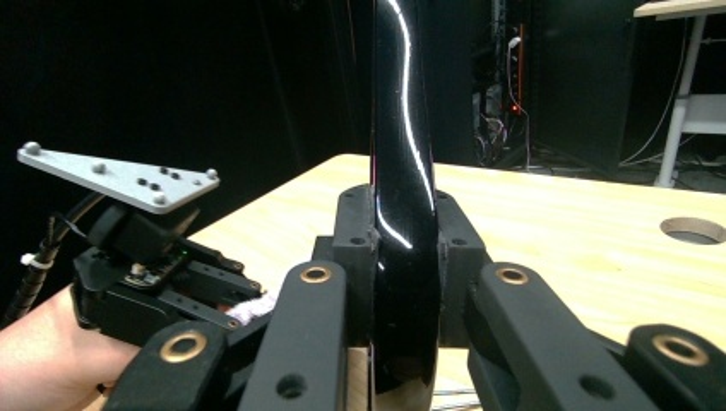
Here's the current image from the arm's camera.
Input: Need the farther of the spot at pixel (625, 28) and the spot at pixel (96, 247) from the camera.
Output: The spot at pixel (625, 28)
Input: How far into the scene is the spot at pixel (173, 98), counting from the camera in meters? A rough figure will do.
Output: 1.1 metres
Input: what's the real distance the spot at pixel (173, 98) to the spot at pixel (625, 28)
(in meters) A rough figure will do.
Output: 1.4 metres
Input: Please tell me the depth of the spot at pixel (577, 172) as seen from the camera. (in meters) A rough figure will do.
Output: 1.7 metres
